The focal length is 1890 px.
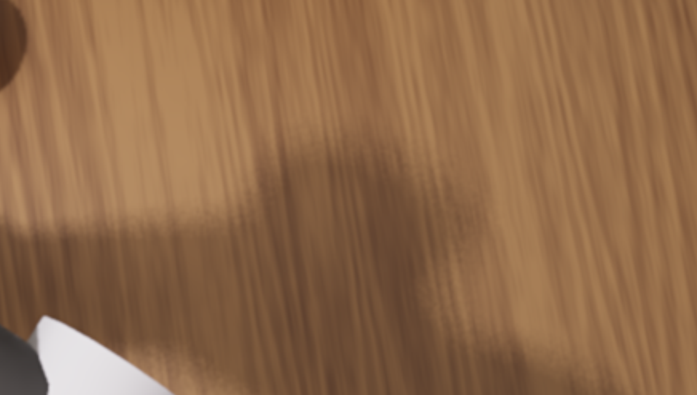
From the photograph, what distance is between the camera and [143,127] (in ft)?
3.894

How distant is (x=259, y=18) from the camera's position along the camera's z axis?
1207mm

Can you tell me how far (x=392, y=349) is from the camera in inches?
45.54

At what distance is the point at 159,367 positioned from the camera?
3.773ft
